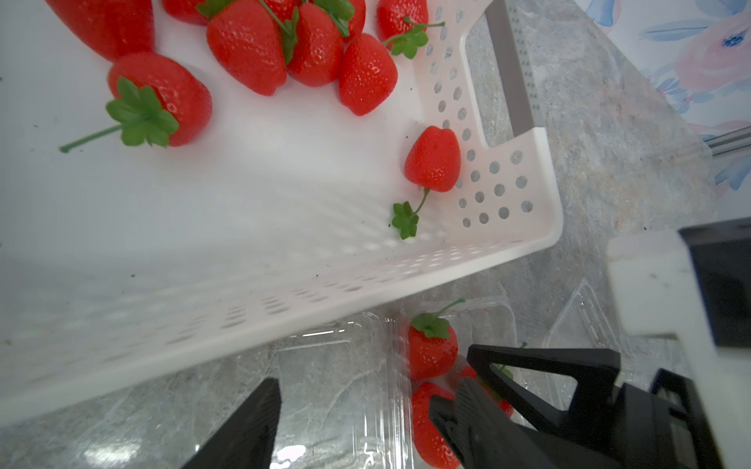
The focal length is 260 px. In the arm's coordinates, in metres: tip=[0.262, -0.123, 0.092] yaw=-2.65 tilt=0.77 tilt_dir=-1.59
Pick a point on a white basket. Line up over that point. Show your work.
White basket: pixel (173, 256)
Where the gripper would land: (316, 346)
Gap right in the image ≈ -0.080 m
Gap up in the image ≈ 0.050 m
Image right, in the arm's axes = (cos(yaw), sin(yaw)) = (cos(-2.65), sin(-2.65)) = (-0.882, -0.472)
Image up, in the arm's axes = (-sin(yaw), cos(yaw)) = (0.472, -0.882)
Move = gap right × image right + gap up × image up = -0.080 × (-0.882, -0.472) + 0.050 × (0.472, -0.882) = (0.094, -0.006) m
Goal = tip + move = (0.262, -0.123) + (0.094, -0.006) = (0.356, -0.129) m
Distance to move = √(0.094² + (-0.006)²) = 0.094 m
Lined up to begin with (within 0.02 m)? 0.094 ≥ 0.02, so no
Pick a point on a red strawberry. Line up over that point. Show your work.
Red strawberry: pixel (369, 75)
Where the gripper would land: (316, 346)
Gap right in the image ≈ 0.019 m
Gap up in the image ≈ 0.159 m
Image right, in the arm's axes = (cos(yaw), sin(yaw)) = (cos(-2.65), sin(-2.65)) = (-0.882, -0.472)
Image up, in the arm's axes = (-sin(yaw), cos(yaw)) = (0.472, -0.882)
Move = gap right × image right + gap up × image up = 0.019 × (-0.882, -0.472) + 0.159 × (0.472, -0.882) = (0.058, -0.149) m
Goal = tip + move = (0.262, -0.123) + (0.058, -0.149) = (0.320, -0.272) m
Distance to move = √(0.058² + (-0.149)²) = 0.160 m
Lined up to begin with (within 0.02 m)? 0.160 ≥ 0.02, so no
